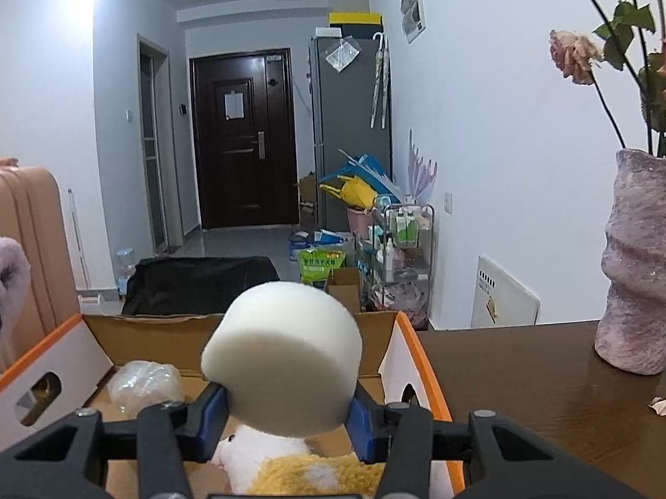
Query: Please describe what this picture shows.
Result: A gripper holds a rounded white object above an open box containing soft items, inside a home with a dark door in the background and a vase of flowers on a brown surface to the right.
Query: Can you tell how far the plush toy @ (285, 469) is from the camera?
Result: The plush toy @ (285, 469) sits about 20 cm away.
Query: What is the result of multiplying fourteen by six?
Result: Eighty-four.
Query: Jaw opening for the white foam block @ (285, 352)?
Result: 5 cm or so.
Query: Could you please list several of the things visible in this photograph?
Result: The photograph shows a robotic gripper, a rounded white object, an open box, a suitcase, a vase with flowers, a storage rack and a dark door.
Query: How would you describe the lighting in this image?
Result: The room is lit well enough for objects in both the foreground and the background to be seen clearly.
